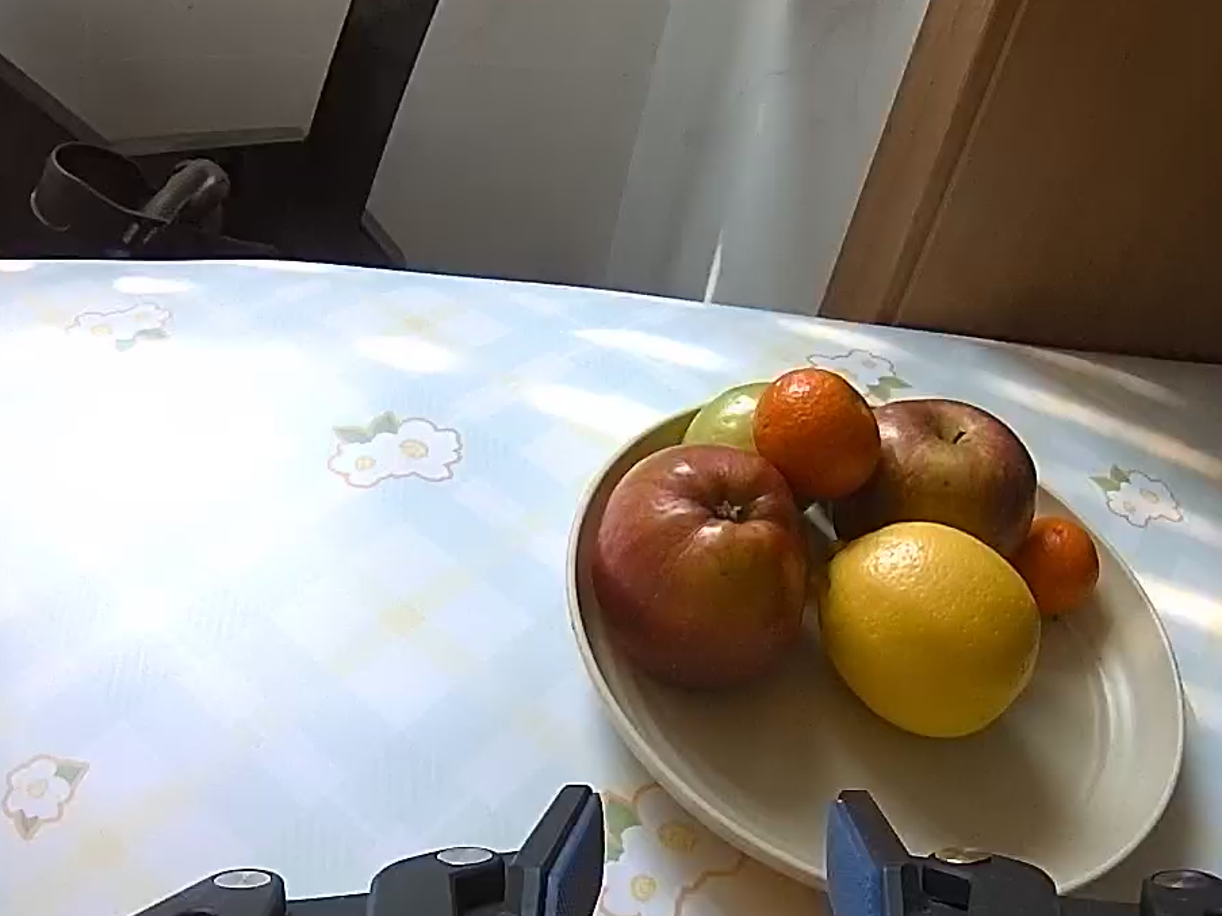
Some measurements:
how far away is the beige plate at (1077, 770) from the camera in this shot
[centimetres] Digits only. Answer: 29.4
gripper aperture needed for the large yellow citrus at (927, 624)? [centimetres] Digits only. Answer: 6.3
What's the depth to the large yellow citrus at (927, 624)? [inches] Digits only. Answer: 10.1
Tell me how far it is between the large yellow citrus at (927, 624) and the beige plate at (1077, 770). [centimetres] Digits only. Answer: 8.4
